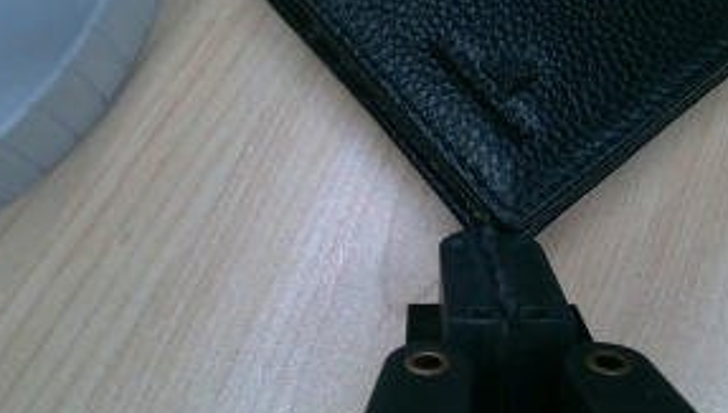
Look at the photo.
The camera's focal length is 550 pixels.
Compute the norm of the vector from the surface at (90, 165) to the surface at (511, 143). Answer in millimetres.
92 millimetres.
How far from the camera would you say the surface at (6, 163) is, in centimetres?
12.0 centimetres.
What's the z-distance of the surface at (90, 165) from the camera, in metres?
0.129 metres.
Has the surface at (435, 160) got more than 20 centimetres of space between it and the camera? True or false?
False.
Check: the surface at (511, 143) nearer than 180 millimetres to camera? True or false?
True.
